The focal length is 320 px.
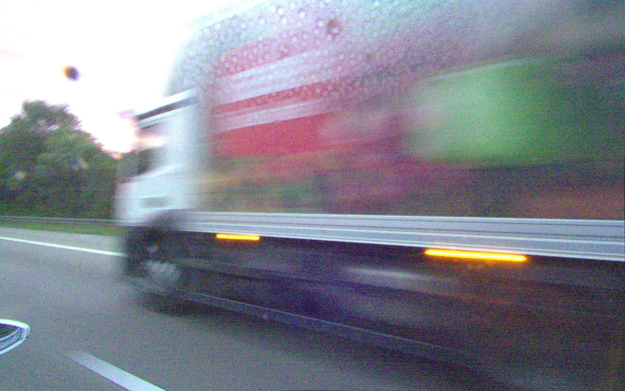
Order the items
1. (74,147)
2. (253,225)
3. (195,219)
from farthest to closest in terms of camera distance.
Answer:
(74,147)
(195,219)
(253,225)

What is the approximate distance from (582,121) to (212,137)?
3616mm

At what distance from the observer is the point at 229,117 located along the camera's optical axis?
3877 millimetres

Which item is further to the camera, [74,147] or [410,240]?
[74,147]

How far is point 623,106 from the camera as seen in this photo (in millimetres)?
1923

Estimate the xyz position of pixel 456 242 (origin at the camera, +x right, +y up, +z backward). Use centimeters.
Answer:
(103, -28, -229)

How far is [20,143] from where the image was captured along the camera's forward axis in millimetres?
33442

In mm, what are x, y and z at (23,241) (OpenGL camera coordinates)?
(-12378, -1650, -13687)

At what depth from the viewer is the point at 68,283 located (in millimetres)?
6375

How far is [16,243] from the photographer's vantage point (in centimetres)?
1306

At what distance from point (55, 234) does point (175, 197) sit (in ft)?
56.5

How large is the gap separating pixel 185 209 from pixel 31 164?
4423cm

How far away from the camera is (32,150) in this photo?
34.4 metres

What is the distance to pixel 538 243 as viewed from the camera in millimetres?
2022

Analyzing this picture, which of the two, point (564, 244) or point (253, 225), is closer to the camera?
point (564, 244)

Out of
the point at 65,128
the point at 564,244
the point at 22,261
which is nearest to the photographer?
the point at 564,244

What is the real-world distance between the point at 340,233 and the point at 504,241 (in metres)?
1.26

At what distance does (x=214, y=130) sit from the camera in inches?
159

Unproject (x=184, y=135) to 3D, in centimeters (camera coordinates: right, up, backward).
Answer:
(-177, 87, -438)

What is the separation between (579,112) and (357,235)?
1.71m

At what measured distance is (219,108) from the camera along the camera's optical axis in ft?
13.2

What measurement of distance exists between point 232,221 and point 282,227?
716 millimetres

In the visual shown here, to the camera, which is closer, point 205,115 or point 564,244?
point 564,244
